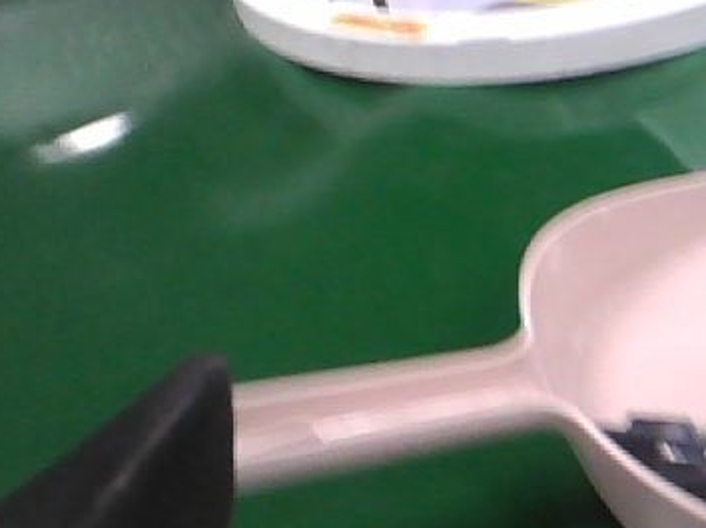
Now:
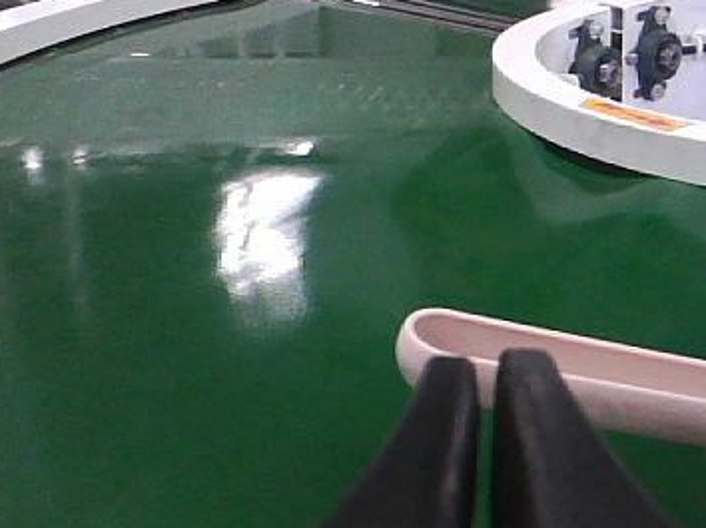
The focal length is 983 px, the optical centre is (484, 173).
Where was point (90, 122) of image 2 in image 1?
out of view
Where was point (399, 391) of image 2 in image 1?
hidden
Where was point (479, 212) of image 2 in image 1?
[251, 170]
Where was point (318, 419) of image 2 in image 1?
hidden
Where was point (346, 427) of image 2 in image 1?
hidden
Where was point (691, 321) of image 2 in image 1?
[475, 248]
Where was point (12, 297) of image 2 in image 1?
out of view
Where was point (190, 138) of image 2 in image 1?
out of view
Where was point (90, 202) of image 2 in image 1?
out of view
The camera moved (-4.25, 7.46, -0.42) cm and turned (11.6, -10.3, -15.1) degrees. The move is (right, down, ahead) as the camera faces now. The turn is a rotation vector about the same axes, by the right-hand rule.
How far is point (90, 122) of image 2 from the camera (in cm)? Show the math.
Same point in image 1: out of view, so can't triangulate
Depth ≈ 80.5 cm
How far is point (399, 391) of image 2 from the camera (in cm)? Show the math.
Same point in image 1: hidden, so can't triangulate
Depth ≈ 43.3 cm
